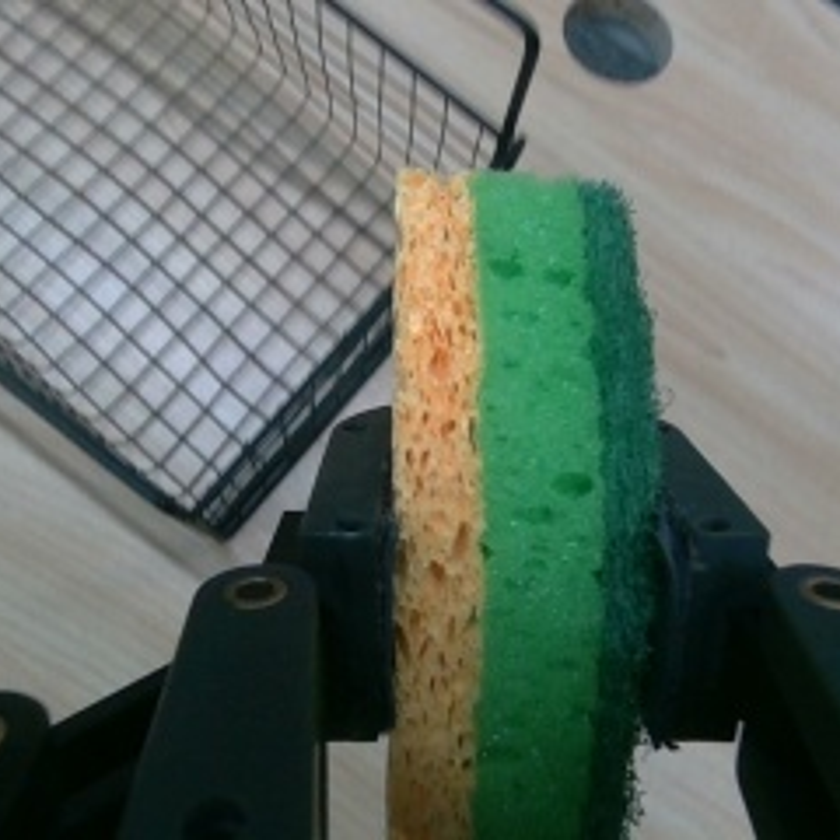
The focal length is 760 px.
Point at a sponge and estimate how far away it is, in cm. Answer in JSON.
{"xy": [523, 407], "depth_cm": 7.7}
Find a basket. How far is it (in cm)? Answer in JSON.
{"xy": [89, 169], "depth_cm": 28.1}
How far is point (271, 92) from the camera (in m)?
0.297
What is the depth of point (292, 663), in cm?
6.2
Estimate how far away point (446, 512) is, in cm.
7.7
